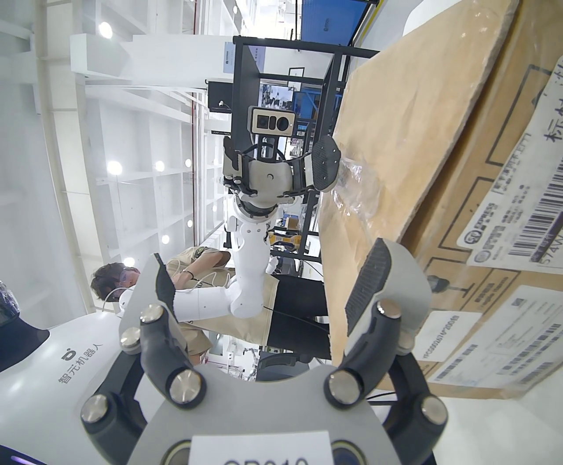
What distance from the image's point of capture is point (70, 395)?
290 mm

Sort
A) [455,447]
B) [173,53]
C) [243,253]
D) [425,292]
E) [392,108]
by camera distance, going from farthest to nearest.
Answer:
[173,53] → [243,253] → [455,447] → [392,108] → [425,292]

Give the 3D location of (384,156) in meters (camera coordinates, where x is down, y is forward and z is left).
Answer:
(-0.054, 0.147, -0.077)

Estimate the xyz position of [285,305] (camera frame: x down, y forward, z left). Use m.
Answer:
(0.295, 0.873, -0.039)

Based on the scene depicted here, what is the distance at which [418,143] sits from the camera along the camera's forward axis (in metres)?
0.114

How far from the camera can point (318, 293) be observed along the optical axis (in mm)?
887

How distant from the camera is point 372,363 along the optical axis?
6.4 centimetres

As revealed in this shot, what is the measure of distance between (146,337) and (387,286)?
0.277ft

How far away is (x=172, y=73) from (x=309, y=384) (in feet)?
15.561

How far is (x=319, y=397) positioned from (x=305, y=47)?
923mm

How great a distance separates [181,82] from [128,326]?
4605mm

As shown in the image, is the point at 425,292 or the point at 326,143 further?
the point at 326,143

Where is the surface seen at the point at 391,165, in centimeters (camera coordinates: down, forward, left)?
(-4.3, 13.4, -7.4)

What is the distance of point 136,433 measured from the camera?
6.2 cm

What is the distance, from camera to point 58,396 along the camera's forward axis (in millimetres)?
281

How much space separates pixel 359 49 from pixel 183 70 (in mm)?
3939

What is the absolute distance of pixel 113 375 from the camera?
69 mm

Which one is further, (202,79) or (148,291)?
(202,79)

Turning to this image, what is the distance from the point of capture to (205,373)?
0.211 feet

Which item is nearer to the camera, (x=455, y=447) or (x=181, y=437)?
(x=181, y=437)

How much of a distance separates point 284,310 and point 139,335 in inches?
33.31

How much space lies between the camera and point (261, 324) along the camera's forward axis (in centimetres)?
86.8

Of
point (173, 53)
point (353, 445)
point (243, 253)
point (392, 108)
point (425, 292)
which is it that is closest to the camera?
point (353, 445)
